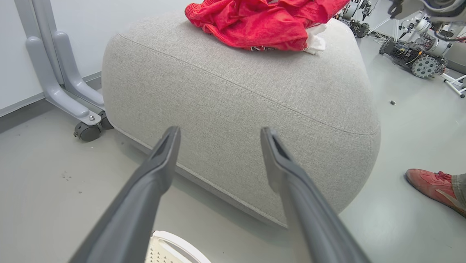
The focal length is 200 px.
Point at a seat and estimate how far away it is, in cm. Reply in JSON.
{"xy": [239, 87], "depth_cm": 30.7}
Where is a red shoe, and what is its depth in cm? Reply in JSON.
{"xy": [432, 186], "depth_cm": 62.5}
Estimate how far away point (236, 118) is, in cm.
30.7
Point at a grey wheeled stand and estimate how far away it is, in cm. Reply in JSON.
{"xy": [58, 75], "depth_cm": 57.3}
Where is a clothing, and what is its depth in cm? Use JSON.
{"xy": [263, 13], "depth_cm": 31.7}
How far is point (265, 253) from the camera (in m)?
0.43
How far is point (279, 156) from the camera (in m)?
0.08
